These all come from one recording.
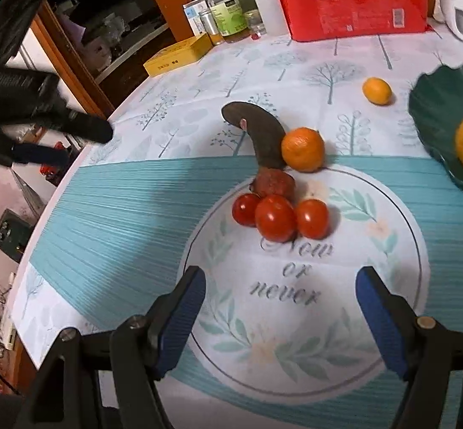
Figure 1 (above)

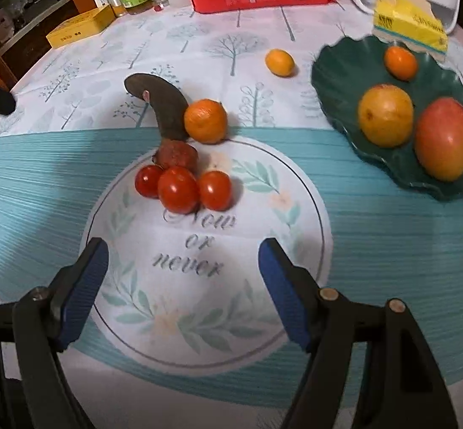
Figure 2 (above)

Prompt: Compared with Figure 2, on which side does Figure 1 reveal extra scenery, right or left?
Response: left

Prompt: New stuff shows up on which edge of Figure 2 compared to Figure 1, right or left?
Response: right

